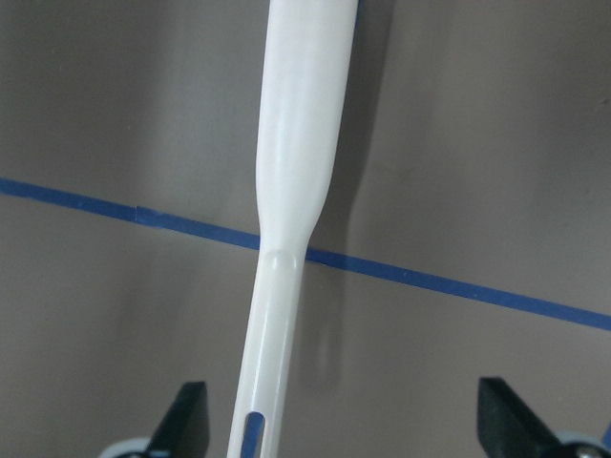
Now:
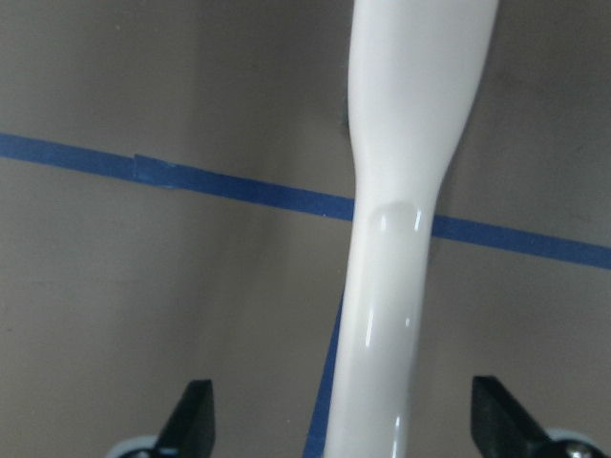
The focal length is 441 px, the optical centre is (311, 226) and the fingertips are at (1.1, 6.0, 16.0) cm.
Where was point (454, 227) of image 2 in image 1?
[351, 262]
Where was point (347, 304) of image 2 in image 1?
[249, 320]
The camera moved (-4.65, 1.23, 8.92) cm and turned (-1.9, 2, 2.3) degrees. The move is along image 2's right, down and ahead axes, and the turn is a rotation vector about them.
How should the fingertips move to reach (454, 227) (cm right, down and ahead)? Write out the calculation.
In image 1: (351, 262)
Lens distortion: small
With the camera's turn undone = (351, 262) rotated by (1.9, -2, -2.3) degrees = (337, 246)
Parallax in x = 337 - 454 = -117 px
Pixels from centre = 337 - 311 = 26 px
Depth = (focal length * move right - pixels from centre * move ahead) / parallax = (441 * (-4.65) - 26 * 8.92) / (-117) = (-2050.65 - 231.92) / (-117) = -2282.57 / (-117) = 19.5 cm
Right of the camera = (x - centre x) * depth / focal length = (454 - 311) * 19.5 / 441 = 6.3 cm
Down from the camera = (y - centre y) * depth / focal length = (227 - 226) * 19.5 / 441 = 0.0 cm
From the fingertips = (right, down, depth) - fingertips = (6.3, 0.0, 19.5) - (1.1, 6.0, 16.0) = (5.2, -6.0, 3.5) cm
Between the fingers? no
